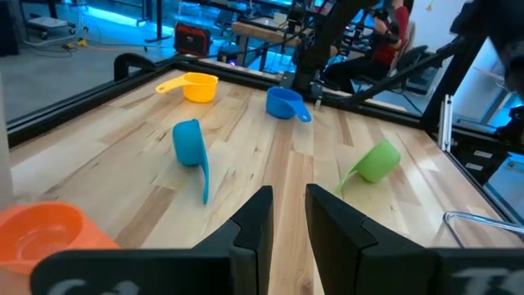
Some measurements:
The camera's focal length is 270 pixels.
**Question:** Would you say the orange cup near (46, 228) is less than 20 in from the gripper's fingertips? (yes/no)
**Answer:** Yes.

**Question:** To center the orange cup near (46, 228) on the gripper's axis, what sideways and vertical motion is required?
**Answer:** 8.3 in to the left; 3.7 in down.

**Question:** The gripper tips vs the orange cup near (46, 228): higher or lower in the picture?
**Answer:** Higher.

